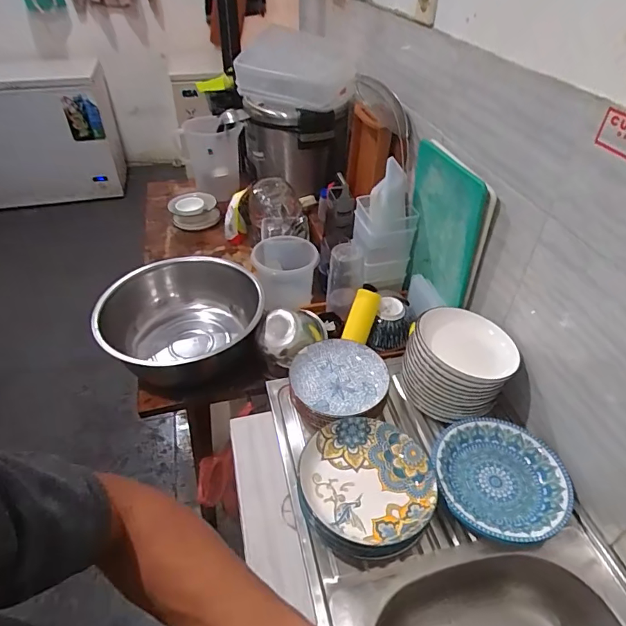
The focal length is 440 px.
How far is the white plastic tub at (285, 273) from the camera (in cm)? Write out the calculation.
Opposite edges: (285, 236), (285, 308)
Actual size ≈ 20.0 cm
Size in the image = 308 - 236 = 72 px
Depth = focal length × actual size / size in the image = 440 × 20.0 / 72 = 122.2 cm
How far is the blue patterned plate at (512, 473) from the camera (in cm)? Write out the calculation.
Opposite edges: (438, 482), (572, 482)
Actual size ≈ 23.6 cm
Size in the image = 572 - 438 = 134 px
Depth = focal length × actual size / size in the image = 440 × 23.6 / 134 = 77.5 cm
